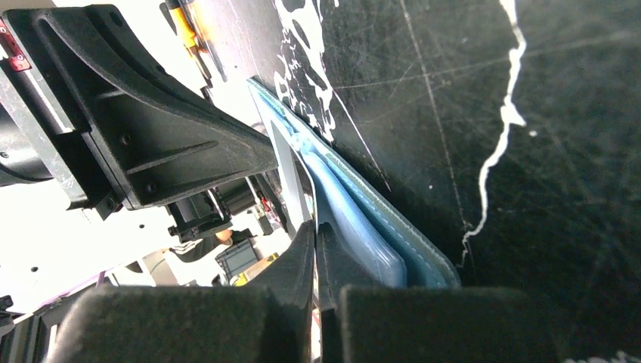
Input: Measured from the camera, is the spot at pixel (x=618, y=330) farther than the blue holder at (x=393, y=219)? True or false?
Output: False.
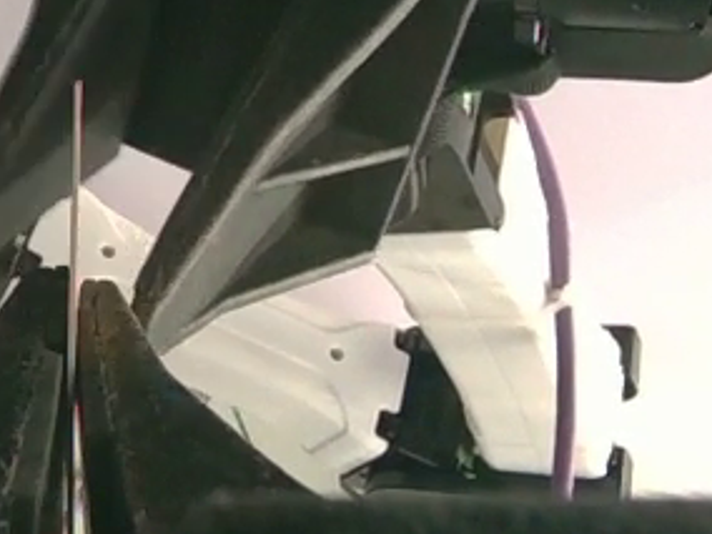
Input: Measured from the camera, is the spot at pixel (x=201, y=344) farther than the spot at pixel (x=38, y=399)? True or false?
Output: True.
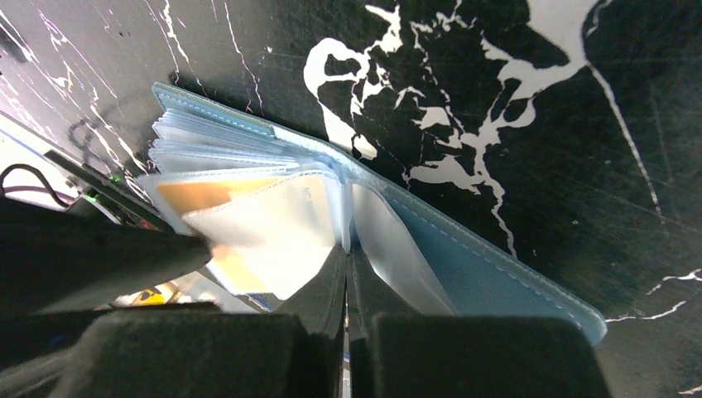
Input: Measured from the camera, is the spot at pixel (x=627, y=244) farther than the holder at (x=496, y=281)? True or false?
Output: False.
